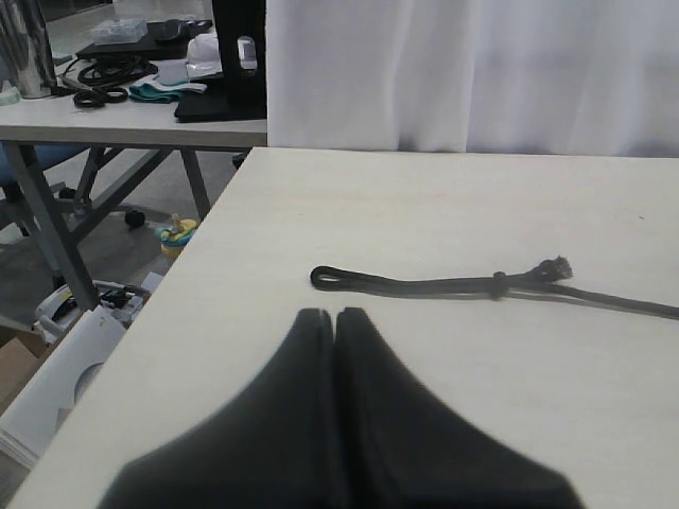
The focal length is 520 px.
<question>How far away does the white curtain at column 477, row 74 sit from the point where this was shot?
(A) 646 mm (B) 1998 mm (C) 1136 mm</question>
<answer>(A) 646 mm</answer>
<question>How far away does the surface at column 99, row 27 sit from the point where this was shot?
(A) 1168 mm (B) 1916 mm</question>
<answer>(A) 1168 mm</answer>
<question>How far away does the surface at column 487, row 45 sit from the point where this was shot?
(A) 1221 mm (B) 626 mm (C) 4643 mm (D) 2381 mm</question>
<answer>(B) 626 mm</answer>
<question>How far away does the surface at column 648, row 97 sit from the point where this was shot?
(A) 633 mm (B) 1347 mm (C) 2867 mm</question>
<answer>(A) 633 mm</answer>
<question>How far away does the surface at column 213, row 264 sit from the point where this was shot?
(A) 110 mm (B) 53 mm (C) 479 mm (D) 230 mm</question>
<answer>(C) 479 mm</answer>
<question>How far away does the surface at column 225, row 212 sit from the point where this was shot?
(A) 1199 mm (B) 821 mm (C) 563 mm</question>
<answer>(C) 563 mm</answer>
